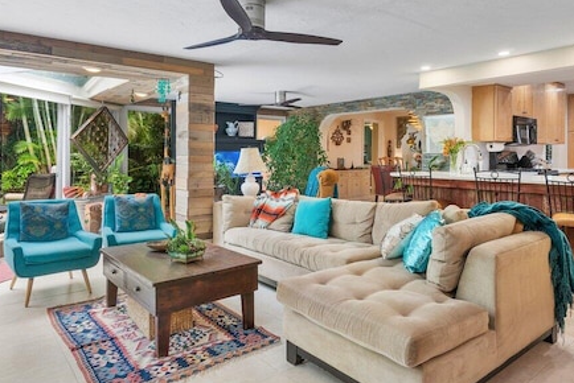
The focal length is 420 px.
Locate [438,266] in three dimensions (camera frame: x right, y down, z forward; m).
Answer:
(0.88, 0.43, 2.46)

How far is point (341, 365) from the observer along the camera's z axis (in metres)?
2.28

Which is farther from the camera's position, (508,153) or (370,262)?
(508,153)

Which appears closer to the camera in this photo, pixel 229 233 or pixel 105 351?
pixel 105 351

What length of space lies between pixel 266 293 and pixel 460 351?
2.10 metres

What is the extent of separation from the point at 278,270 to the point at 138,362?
1508mm

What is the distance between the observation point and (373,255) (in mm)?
3420

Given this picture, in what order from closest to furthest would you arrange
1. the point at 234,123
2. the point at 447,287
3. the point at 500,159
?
the point at 447,287, the point at 500,159, the point at 234,123

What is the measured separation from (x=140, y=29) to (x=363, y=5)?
1.99 metres

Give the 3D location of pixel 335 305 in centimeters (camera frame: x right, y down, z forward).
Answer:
(25, 60, 226)

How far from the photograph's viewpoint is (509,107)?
5.93 m

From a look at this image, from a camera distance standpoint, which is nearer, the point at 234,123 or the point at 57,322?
the point at 57,322

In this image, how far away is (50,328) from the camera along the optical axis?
315cm

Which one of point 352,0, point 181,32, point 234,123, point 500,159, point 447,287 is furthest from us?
point 234,123

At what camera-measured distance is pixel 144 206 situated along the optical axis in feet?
14.8

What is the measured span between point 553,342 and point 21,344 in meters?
3.57

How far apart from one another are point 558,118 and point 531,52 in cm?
317

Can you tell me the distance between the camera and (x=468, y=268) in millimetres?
2369

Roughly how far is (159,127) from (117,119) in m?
1.03

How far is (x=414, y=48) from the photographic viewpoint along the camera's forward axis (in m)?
4.41

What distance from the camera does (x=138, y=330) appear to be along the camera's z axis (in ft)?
10.1

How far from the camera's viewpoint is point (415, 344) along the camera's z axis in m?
1.85

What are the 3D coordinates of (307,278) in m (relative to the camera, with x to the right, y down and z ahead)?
(0.13, 0.53, 2.64)
